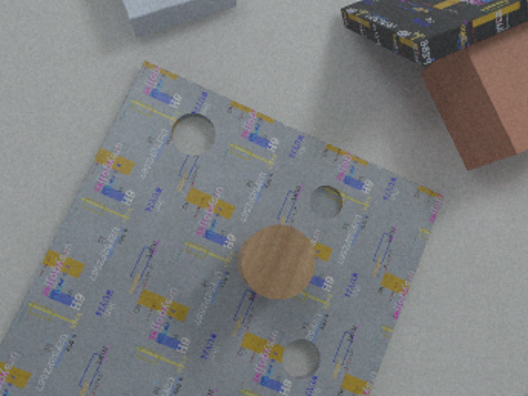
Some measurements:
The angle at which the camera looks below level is 83°.
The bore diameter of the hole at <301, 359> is 2 centimeters.
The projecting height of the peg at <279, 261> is 6 centimeters.
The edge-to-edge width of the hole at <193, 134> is 2 centimeters.
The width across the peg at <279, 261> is 3 centimeters.
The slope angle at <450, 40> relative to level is 35°.
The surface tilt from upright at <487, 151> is 0°.
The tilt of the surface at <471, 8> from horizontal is 55°.
